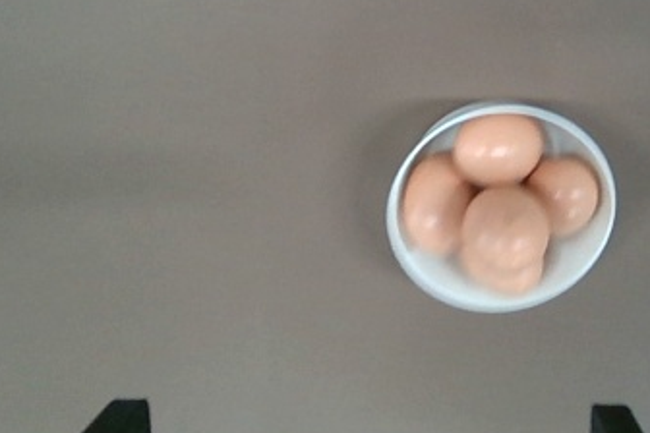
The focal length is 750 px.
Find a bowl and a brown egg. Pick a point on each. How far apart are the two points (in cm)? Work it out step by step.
Bowl: at (569, 256), depth ≈ 40.8 cm
Brown egg: at (496, 149), depth ≈ 37.6 cm
Gap in the image plane ≈ 7.2 cm
Depth gap = 40.8 - 37.6 = 3.2 cm
Straight-line distance = √(gap in the image plane² + depth gap²) = √(7.2² + 3.2²) = 7.9 cm
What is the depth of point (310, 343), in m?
0.47
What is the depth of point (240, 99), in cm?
41.3
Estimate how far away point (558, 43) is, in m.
0.41
